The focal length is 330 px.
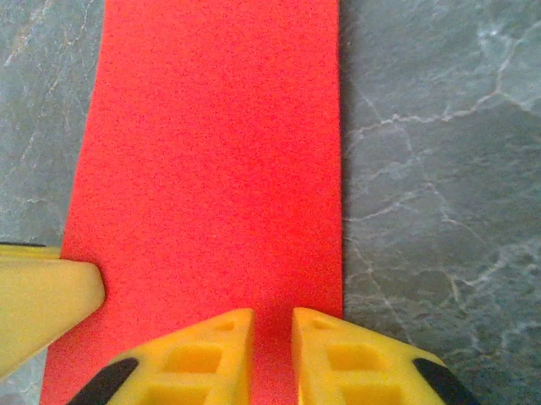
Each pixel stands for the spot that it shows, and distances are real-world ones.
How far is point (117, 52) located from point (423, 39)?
9.9 cm

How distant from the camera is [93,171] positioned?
118 mm

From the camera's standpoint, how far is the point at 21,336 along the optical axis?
0.299ft

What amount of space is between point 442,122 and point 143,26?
9.8 cm

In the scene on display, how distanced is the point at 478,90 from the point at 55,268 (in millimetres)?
123

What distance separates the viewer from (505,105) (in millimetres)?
63

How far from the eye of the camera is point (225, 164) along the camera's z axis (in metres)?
0.10

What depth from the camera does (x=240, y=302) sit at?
97mm

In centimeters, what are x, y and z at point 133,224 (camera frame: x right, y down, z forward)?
(-4.8, 0.9, 11.2)

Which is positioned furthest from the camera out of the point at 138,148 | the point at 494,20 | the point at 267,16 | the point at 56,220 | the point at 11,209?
the point at 11,209

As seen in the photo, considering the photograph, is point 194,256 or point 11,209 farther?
point 11,209

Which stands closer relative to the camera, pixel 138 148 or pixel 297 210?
pixel 297 210

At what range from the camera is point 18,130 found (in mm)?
186

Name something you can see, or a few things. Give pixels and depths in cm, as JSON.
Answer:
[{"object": "red paper", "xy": [211, 152], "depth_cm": 9.9}]

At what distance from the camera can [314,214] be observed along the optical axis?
0.280ft

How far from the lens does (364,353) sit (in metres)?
0.07

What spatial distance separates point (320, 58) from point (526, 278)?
0.213 feet

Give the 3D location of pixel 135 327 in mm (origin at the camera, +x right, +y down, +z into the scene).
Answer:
(-46, 43, 110)
